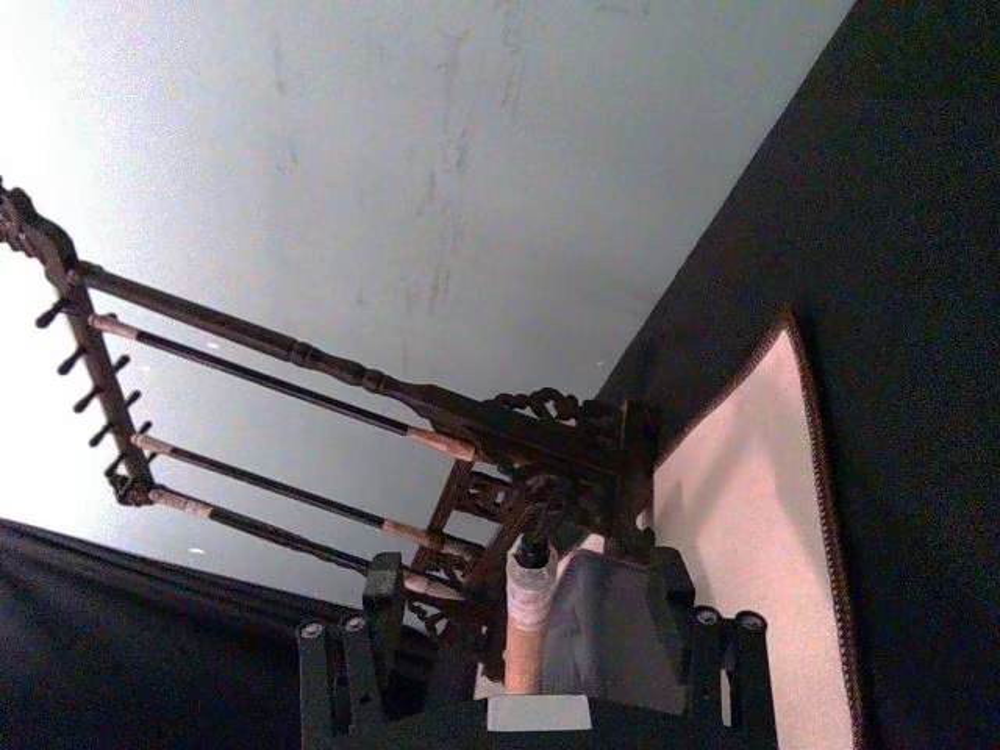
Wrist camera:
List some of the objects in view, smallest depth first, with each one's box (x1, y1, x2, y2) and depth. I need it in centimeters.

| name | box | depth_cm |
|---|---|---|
| beige felt mat | [653, 316, 861, 750] | 24.0 |
| dark wooden brush rack | [0, 183, 656, 675] | 33.0 |

